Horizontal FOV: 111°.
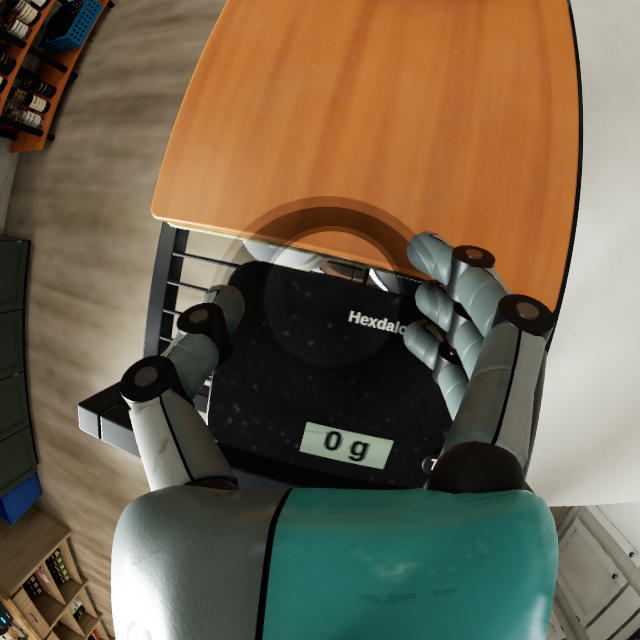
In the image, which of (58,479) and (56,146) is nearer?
(56,146)

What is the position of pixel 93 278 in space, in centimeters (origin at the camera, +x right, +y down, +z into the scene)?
(-111.5, -20.4, 135.2)

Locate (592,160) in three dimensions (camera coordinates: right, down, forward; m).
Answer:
(0.378, -0.221, 0.309)

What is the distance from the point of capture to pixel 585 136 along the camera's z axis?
304 millimetres

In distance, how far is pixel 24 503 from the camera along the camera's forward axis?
4.695 feet

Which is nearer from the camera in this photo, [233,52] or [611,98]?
[233,52]

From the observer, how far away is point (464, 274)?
8.5cm

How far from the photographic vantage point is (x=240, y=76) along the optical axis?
0.557 ft

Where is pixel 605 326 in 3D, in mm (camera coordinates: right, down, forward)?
(401, 9, 341)

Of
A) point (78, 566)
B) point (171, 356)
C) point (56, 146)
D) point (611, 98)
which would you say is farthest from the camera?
point (78, 566)

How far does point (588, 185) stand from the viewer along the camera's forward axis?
1.035 ft

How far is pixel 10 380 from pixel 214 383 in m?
2.076

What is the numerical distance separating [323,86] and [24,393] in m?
2.302

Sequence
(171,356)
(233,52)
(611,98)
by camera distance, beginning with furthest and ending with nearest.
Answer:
(611,98)
(233,52)
(171,356)

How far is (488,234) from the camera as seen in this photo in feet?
0.573

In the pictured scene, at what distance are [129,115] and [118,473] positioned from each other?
193.4cm

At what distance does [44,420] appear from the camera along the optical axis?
5.016 ft

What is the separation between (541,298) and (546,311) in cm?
14.3

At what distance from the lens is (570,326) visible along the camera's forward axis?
1.138 feet

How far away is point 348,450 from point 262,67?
262 millimetres

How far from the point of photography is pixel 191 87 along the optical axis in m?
0.173

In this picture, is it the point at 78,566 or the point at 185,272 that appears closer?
the point at 185,272

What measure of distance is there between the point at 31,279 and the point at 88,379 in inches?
27.87
